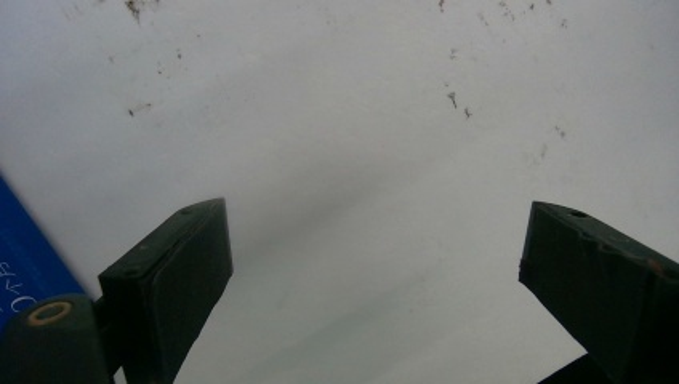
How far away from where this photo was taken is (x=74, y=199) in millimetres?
146

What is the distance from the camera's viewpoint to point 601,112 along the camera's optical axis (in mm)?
175

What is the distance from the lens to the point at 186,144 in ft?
0.49

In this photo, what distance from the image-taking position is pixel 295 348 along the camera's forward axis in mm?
168

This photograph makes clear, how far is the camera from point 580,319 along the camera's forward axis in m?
0.07

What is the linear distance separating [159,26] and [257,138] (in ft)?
0.20

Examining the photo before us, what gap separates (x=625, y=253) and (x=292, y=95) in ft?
0.42

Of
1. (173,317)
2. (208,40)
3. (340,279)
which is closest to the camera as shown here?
(173,317)

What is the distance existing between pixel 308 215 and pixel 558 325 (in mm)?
149

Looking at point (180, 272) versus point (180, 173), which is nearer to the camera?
point (180, 272)

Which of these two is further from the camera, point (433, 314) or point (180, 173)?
point (433, 314)

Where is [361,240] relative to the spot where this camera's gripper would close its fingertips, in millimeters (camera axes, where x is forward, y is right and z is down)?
(52, 1, 15)

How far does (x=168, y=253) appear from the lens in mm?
68

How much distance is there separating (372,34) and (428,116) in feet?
0.15

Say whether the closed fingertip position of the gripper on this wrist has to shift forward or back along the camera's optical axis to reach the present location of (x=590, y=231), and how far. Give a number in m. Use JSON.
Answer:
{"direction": "back", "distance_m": 0.042}

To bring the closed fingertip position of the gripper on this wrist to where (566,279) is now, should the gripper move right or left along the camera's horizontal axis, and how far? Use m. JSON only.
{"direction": "right", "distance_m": 0.040}

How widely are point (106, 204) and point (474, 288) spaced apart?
177mm

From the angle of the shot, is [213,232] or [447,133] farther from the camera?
[447,133]

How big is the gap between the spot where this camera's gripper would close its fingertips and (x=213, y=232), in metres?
0.05

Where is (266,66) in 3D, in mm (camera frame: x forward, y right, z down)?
(150, -32, -55)

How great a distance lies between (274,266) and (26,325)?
108 millimetres

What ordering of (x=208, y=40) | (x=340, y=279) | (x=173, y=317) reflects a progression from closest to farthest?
(x=173, y=317)
(x=208, y=40)
(x=340, y=279)

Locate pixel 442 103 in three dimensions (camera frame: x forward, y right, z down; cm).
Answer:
(16.3, 4.8, -4.2)

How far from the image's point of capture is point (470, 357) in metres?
0.18

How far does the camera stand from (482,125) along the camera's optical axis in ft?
0.55

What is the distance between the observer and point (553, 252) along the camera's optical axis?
0.08m

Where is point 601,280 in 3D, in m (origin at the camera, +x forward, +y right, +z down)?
(0.067, 0.051, 0.017)
